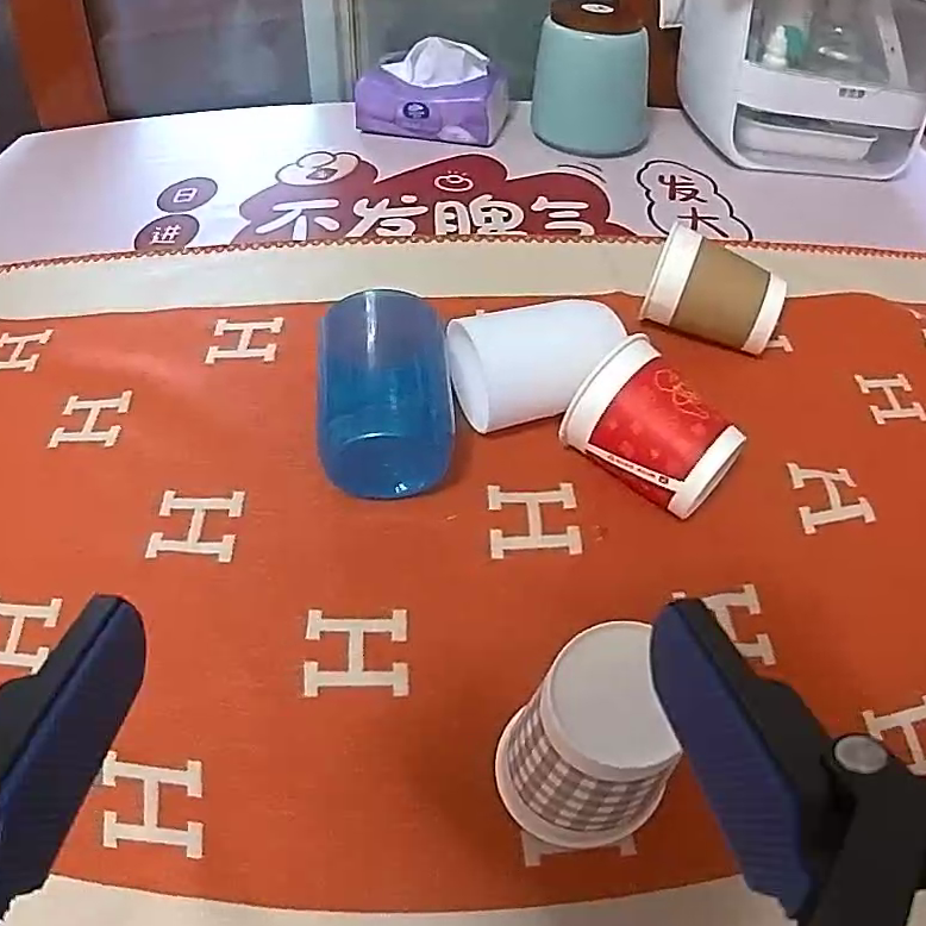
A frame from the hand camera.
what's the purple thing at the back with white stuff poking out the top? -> a box of tissues
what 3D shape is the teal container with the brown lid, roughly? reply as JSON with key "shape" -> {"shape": "cylinder"}
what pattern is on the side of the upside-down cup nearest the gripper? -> checkered (gingham)
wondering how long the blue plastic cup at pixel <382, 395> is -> 11.8 centimeters
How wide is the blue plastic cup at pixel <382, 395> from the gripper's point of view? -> 7.1 centimeters
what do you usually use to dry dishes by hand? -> a dish towel
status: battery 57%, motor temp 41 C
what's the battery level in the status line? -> The battery is at 57%.
